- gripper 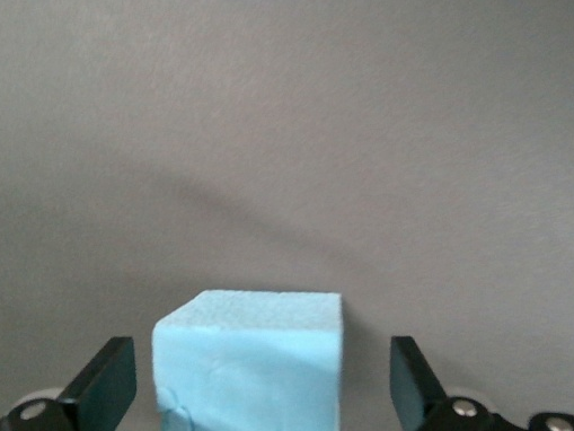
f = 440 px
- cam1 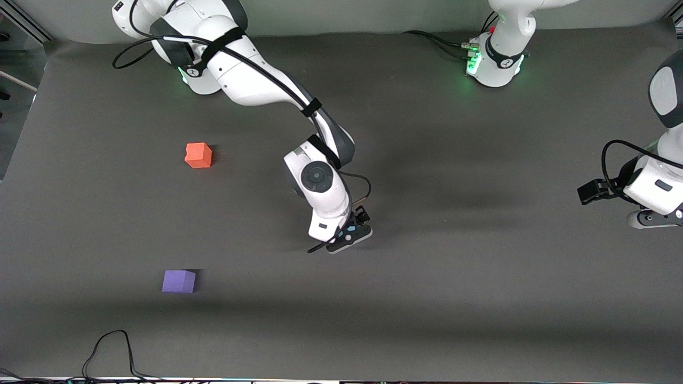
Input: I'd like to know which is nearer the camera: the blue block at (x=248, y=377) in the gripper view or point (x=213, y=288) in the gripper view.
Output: blue block at (x=248, y=377) in the gripper view
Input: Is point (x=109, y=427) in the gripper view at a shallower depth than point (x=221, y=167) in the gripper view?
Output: Yes.
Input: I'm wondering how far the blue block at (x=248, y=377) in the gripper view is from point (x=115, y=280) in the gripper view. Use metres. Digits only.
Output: 0.086
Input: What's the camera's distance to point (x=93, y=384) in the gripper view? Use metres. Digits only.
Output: 0.122
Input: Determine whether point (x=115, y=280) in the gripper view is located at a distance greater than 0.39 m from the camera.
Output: No.
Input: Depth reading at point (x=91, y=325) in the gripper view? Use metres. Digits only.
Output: 0.190
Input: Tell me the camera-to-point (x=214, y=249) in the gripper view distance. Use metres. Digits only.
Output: 0.183
